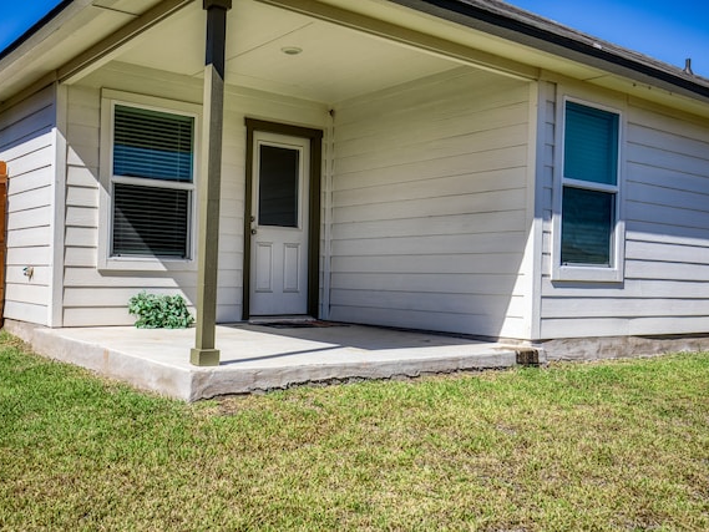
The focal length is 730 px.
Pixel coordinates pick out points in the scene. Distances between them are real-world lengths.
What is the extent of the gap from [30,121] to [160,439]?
487 cm

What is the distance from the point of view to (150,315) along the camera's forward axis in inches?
271

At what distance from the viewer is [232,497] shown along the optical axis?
2.94 m

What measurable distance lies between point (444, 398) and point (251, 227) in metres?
3.82

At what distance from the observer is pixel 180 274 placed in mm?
7300

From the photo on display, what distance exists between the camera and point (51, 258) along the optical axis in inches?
258

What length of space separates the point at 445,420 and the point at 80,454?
1976mm

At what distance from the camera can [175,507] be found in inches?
111

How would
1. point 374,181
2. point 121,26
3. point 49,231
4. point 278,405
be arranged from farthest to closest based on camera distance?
point 374,181 → point 49,231 → point 121,26 → point 278,405

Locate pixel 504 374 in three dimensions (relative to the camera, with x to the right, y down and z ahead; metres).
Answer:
(1.16, 0.84, 5.67)

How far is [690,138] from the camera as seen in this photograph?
7.95 m

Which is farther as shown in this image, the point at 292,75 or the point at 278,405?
the point at 292,75

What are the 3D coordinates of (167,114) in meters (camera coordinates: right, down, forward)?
(-1.86, -1.52, 7.22)

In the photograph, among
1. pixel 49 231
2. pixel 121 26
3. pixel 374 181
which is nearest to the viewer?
pixel 121 26

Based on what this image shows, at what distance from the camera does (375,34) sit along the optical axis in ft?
17.6

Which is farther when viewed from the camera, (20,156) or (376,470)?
(20,156)

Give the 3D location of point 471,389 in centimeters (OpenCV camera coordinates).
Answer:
(80, 85, 501)

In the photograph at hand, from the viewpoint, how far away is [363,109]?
8.03 m

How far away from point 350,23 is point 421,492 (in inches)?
136

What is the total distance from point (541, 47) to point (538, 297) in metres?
2.08

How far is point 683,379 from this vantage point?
597 cm

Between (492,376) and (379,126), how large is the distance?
3.36 meters
